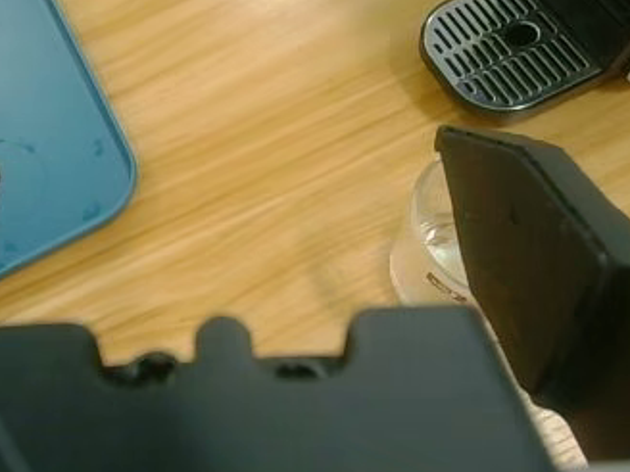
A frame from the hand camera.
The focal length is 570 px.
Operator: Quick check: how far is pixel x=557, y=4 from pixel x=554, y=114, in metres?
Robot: 0.062 m.
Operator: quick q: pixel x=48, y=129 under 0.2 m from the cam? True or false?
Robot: False.
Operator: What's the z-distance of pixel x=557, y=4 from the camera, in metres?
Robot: 0.343 m.
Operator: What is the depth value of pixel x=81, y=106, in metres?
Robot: 0.354 m.
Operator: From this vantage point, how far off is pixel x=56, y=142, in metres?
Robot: 0.345 m.
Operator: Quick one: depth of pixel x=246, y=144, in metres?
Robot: 0.351 m.
